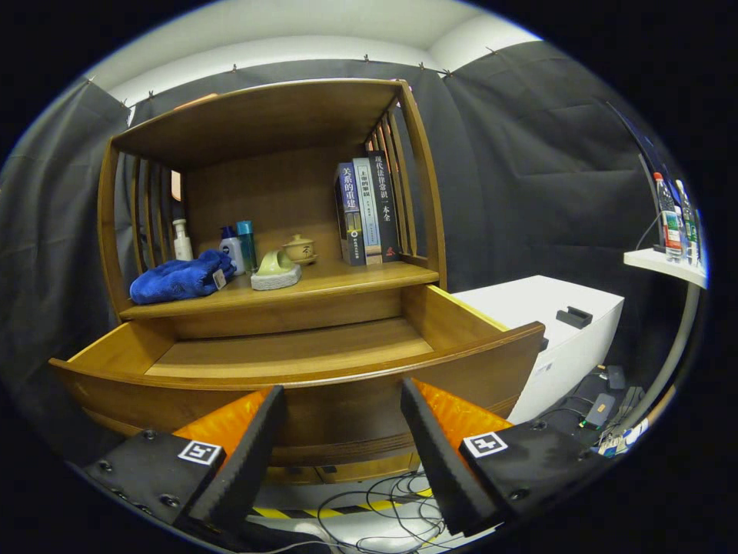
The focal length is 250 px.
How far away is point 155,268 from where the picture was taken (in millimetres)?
356

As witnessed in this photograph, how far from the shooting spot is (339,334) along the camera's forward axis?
0.44 meters

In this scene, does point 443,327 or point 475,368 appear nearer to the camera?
point 475,368

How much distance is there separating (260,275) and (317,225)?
34.3cm

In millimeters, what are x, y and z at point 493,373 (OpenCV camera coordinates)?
(96, 81, 161)

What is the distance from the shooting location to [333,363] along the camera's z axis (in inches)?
13.59

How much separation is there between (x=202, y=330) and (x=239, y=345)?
10.5 cm

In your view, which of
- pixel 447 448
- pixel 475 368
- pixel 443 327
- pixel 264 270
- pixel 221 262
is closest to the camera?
pixel 447 448

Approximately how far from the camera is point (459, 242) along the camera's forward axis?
43.74 inches

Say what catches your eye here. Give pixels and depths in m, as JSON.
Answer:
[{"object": "tan lidded cup", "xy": [300, 248], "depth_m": 0.575}, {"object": "teal bottle", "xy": [247, 245], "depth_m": 0.555}, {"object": "deep blue cloth", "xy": [180, 279], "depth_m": 0.321}, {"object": "white bottle", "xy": [181, 239], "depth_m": 0.488}, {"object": "cabinet", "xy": [271, 138], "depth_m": 0.491}, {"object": "white box", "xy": [548, 308], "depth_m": 0.479}]

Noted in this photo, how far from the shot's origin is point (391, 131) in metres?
0.41

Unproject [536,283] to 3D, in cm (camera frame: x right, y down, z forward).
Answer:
(54.6, 1.7, 68.7)

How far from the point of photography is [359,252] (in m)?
0.51

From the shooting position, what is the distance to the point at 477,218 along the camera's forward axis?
3.588 ft

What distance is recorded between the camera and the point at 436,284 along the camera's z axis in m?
0.37

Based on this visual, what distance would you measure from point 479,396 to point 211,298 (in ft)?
1.26

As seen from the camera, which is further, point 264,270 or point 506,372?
point 264,270

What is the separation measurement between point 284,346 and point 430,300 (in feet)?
0.86
